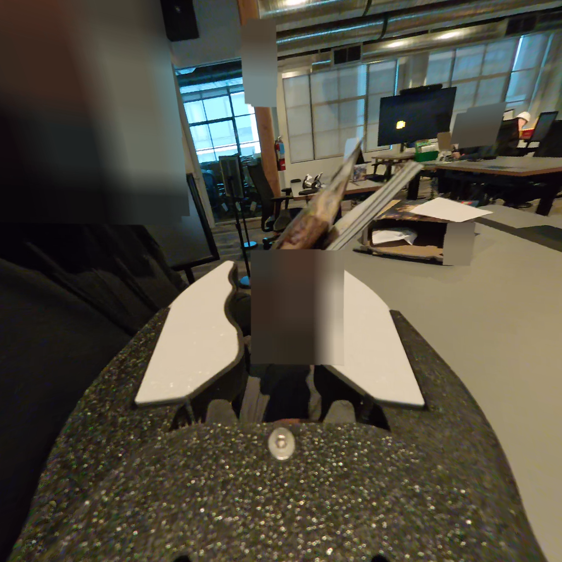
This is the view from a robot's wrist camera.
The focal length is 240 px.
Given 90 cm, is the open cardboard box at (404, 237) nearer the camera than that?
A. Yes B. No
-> A
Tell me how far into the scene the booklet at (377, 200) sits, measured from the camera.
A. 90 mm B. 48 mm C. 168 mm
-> C
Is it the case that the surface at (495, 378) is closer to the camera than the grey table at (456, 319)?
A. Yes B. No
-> A
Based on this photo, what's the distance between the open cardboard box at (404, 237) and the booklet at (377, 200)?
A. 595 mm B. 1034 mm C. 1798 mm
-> A
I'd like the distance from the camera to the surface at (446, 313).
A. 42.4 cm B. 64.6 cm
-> A
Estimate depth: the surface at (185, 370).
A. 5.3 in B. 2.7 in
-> B
